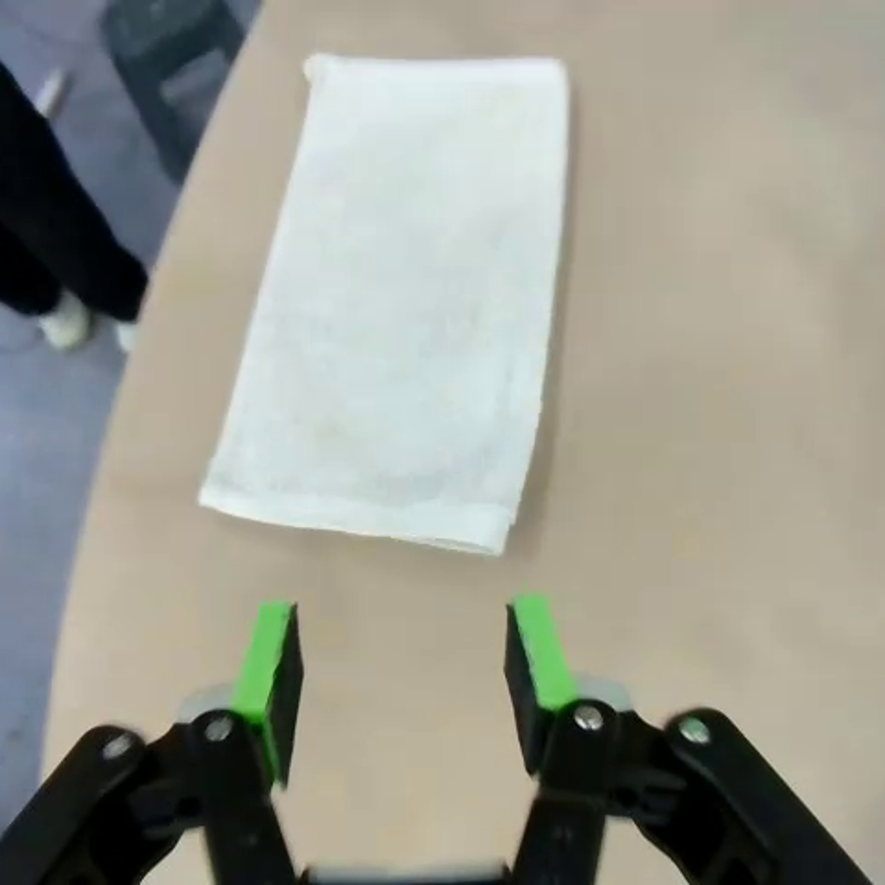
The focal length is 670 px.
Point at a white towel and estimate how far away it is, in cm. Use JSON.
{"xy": [382, 415], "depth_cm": 39.3}
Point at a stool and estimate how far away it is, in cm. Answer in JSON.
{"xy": [153, 37], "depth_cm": 111.5}
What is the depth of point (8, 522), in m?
1.390
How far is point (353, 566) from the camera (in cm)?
37.8
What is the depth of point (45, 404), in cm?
143.7
